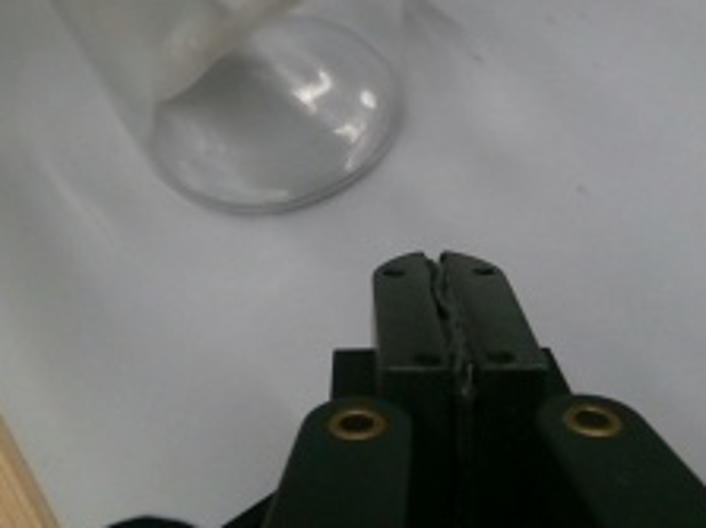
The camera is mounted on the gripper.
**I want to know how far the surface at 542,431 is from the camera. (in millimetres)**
The surface at 542,431 sits about 67 millimetres away.

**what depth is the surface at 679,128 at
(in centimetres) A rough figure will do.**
It's 19 centimetres away.

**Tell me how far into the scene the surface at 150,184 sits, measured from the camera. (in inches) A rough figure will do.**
Depth: 8 inches.

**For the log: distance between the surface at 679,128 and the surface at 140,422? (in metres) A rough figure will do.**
That's roughly 0.16 metres.

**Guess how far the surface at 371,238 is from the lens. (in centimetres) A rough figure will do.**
Its depth is about 18 centimetres.

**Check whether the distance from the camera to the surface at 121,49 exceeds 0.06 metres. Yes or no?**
yes

